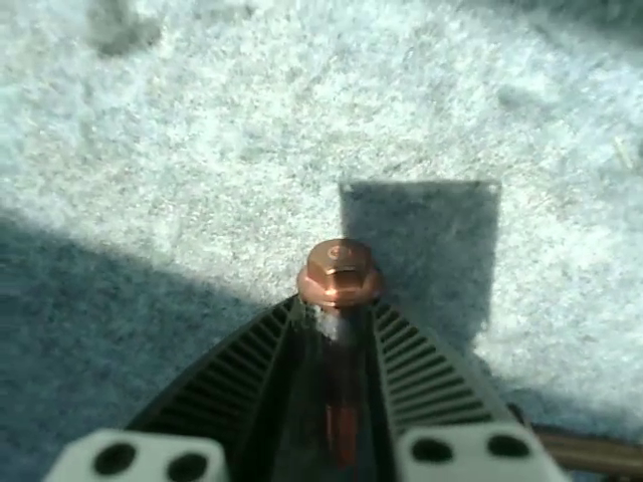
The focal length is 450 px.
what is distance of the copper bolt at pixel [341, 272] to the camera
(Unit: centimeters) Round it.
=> About 10 cm.
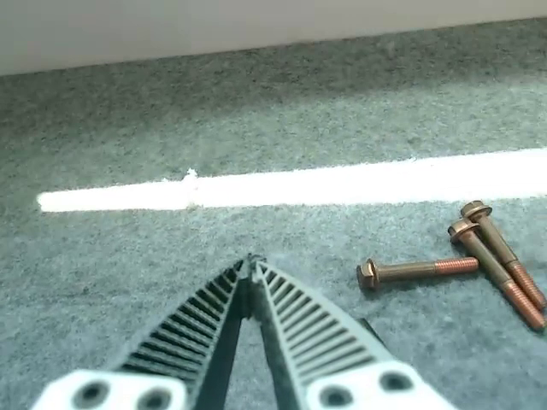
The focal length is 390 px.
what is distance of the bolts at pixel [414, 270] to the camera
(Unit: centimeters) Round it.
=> About 24 cm.
